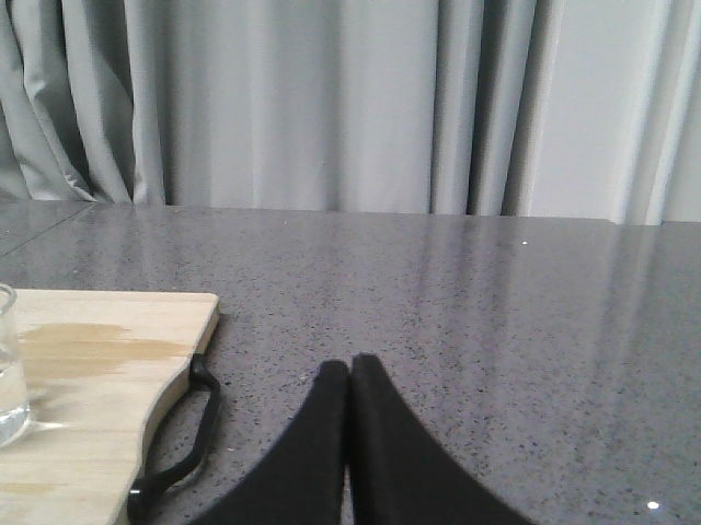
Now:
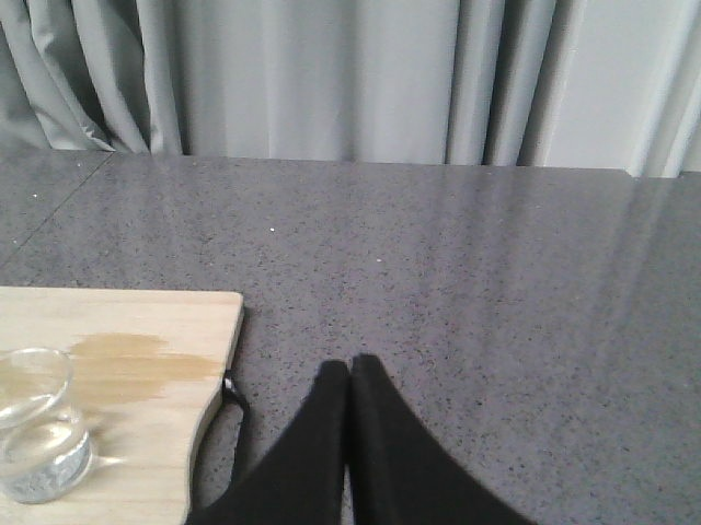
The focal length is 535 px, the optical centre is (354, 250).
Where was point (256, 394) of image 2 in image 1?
[229, 382]
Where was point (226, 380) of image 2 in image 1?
[195, 362]
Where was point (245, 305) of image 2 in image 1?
[221, 311]
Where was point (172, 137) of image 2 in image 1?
[156, 187]
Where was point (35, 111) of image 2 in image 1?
[19, 161]
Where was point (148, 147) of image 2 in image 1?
[131, 197]
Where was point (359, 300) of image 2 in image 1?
[345, 308]
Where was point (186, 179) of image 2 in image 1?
[167, 221]
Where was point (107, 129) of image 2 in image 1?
[91, 181]
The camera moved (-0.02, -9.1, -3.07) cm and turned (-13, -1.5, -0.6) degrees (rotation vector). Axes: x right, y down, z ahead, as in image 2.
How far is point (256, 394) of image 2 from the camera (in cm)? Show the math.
Same point in image 1: (229, 382)
Lens distortion: small
Corrected for the turn = (229, 382) rotated by (13, 1.5, 0.6) degrees = (246, 256)
Parallax in y = 256 − 394 = -138 px
Pixels from centre = 256 − 250 = 6 px
Depth = (focal length × move down − pixels from centre × move ahead) / parallax = (535 × (-9.1) − 6 × (-3.07)) / (-138) = (-4868.5 − (-18.42)) / (-138) = -4850.08 / (-138) = 35.1 cm
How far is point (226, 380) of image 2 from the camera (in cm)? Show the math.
Same point in image 1: (195, 362)
Lens distortion: small
Corrected for the turn = (195, 362) rotated by (13, 1.5, 0.6) degrees = (213, 237)
Parallax in y = 237 − 380 = -143 px
Pixels from centre = 237 − 250 = -13 px
Depth = (focal length × move down − pixels from centre × move ahead) / parallax = (535 × (-9.1) − (-13) × (-3.07)) / (-143) = (-4868.5 − 39.91) / (-143) = -4908.41 / (-143) = 34.3 cm
